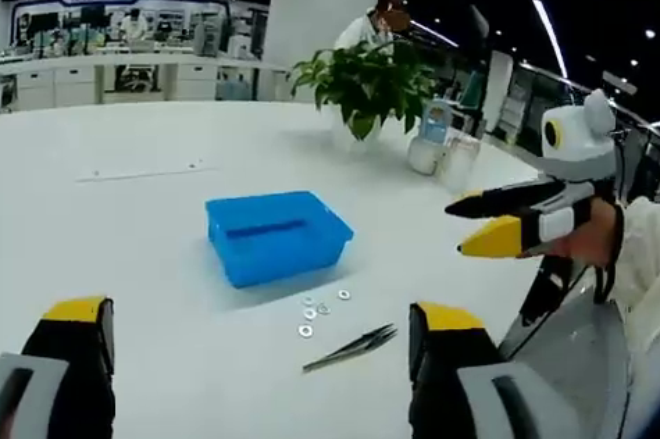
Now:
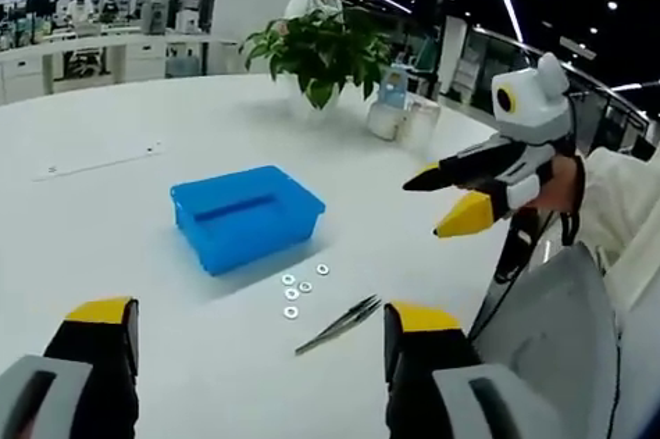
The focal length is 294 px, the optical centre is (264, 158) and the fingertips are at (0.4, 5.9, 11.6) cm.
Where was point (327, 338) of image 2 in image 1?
[338, 360]
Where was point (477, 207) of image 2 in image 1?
[505, 229]
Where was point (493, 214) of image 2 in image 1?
[522, 241]
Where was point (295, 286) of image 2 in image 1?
[314, 307]
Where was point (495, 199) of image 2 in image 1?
[525, 224]
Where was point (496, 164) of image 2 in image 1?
[535, 197]
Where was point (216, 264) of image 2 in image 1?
[241, 278]
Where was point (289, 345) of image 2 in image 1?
[299, 362]
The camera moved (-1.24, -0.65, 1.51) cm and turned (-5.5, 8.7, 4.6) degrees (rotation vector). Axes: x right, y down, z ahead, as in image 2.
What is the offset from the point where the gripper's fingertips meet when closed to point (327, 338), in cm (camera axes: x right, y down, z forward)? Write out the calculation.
Match in image 1: (338, 360)
Lens distortion: too large to triangulate
Depth by eye: about 25.1 cm
Right of the camera: about 6.3 cm
Down from the camera: about 18.1 cm
Offset = (right, down, depth) - fingertips = (6.3, 18.1, 25.1) - (0.4, 5.9, 11.6) = (5.9, 12.2, 13.5) cm
Between the fingers? no
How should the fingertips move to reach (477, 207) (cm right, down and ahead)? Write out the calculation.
Match in image 1: (505, 229)
Lens distortion: too large to triangulate
Depth by eye: about 18.6 cm
Right of the camera: about 16.8 cm
Down from the camera: about 3.9 cm
Offset = (right, down, depth) - fingertips = (16.8, 3.9, 18.6) - (0.4, 5.9, 11.6) = (16.4, -2.0, 7.0) cm
Between the fingers? no
